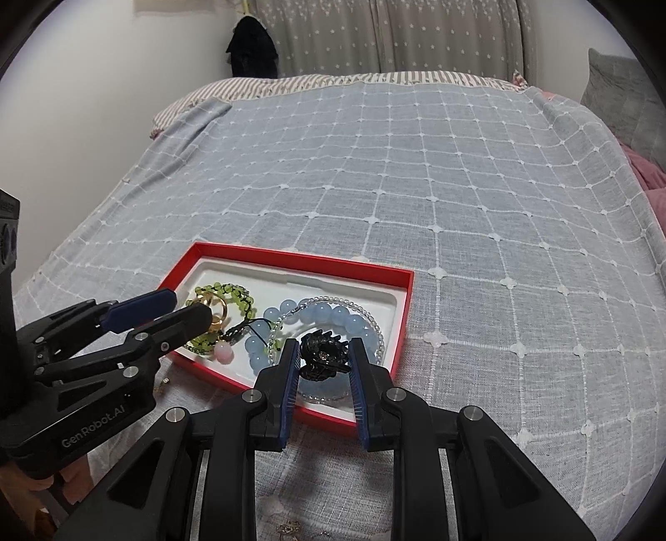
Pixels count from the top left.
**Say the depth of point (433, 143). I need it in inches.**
17.8 in or so.

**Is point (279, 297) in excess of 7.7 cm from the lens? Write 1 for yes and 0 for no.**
1

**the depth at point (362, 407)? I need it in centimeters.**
7.5 cm from the camera.

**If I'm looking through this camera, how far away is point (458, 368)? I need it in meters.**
About 0.157 m.

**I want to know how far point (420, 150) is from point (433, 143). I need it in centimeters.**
Close to 4.9 cm.

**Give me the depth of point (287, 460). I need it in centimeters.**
Estimated at 13.2 cm.

